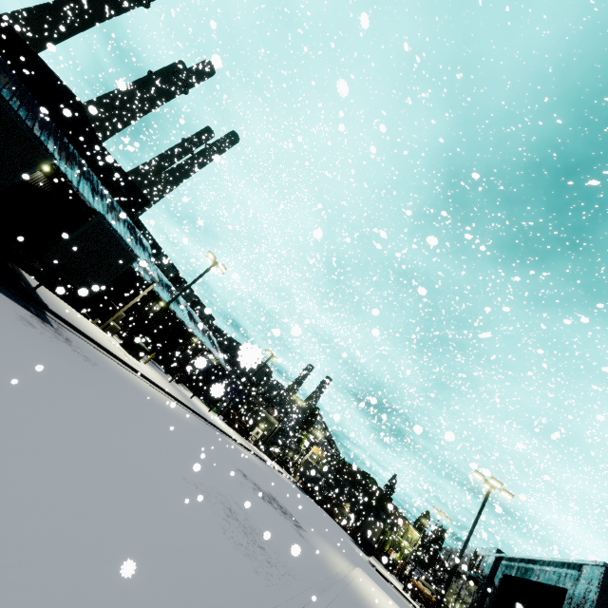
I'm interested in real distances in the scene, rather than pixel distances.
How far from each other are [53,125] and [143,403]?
69.3ft

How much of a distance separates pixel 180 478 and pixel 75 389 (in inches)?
161

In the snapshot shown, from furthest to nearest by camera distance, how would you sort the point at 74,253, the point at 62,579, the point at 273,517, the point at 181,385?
the point at 181,385
the point at 273,517
the point at 74,253
the point at 62,579

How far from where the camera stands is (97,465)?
6234mm

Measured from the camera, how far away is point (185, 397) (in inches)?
1109

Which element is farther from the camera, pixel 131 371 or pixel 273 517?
pixel 131 371

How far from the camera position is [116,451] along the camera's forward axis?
7.50 metres

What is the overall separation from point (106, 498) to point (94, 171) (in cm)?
2748

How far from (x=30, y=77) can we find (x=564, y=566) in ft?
115

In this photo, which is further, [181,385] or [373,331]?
[181,385]

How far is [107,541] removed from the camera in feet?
15.1

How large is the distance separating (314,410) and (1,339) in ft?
217

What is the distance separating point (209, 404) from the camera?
44.9 metres

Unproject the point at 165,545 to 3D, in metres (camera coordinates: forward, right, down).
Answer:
(5.73, -2.60, 4.55)

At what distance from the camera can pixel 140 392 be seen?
616 inches

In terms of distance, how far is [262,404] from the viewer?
2302 inches

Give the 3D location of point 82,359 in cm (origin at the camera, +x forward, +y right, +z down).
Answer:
(1230, -897, 225)

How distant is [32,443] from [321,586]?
11523 millimetres

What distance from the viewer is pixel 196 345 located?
161ft

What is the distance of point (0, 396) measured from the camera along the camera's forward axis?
5617 millimetres

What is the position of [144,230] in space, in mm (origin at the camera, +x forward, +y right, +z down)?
(38562, -20185, -9339)

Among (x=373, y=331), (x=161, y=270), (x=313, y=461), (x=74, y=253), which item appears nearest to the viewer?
(x=373, y=331)

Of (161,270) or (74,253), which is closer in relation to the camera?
(74,253)
